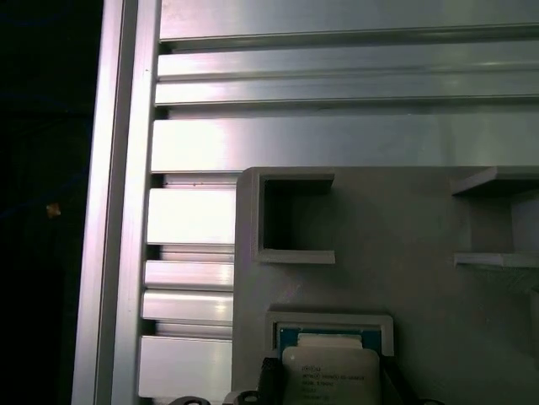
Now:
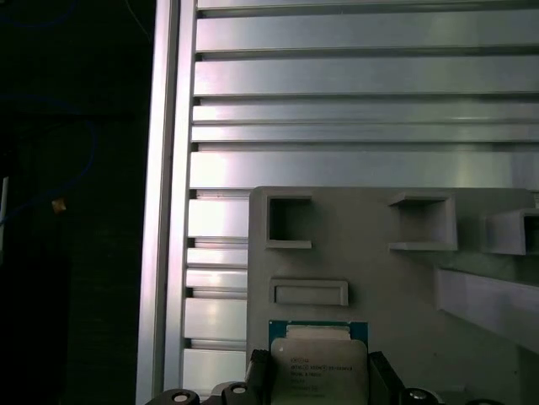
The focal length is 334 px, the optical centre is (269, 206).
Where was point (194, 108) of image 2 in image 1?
[161, 58]
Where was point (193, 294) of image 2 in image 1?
[154, 330]
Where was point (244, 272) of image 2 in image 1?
[229, 298]
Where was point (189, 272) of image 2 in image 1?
[147, 296]
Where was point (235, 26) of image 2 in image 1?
out of view
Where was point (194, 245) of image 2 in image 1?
[157, 257]
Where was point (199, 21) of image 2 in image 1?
out of view
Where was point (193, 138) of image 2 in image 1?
[157, 101]
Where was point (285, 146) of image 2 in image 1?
[290, 109]
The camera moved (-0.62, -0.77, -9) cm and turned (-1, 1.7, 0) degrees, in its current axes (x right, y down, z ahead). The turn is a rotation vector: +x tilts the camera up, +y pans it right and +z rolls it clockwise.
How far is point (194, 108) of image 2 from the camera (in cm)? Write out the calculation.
Same point in image 1: (161, 58)
Lens distortion: small
With the camera's turn undone = (161, 58) rotated by (1, -1.7, 0) degrees = (149, 49)
Parallax in y = 49 - 108 = -59 px
Pixels from centre = 49 - 206 = -157 px
Depth = (focal length × move down - pixels from centre × move ahead) / parallax = (334 × (-0.77) - (-157) × (-9)) / (-59) = (-257.18 - 1413) / (-59) = -1670.18 / (-59) = 28.3 cm
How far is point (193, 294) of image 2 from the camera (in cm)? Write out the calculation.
Same point in image 1: (154, 330)
Lens distortion: small
With the camera's turn undone = (154, 330) rotated by (1, -1.7, 0) degrees = (144, 325)
Parallax in x = 144 - 193 = -49 px
Pixels from centre = 144 - 269 = -125 px
Depth = (focal length × move right - pixels from centre × move ahead) / parallax = (334 × (-0.62) - (-125) × (-9)) / (-49) = (-207.08 - 1125) / (-49) = -1332.08 / (-49) = 27.2 cm
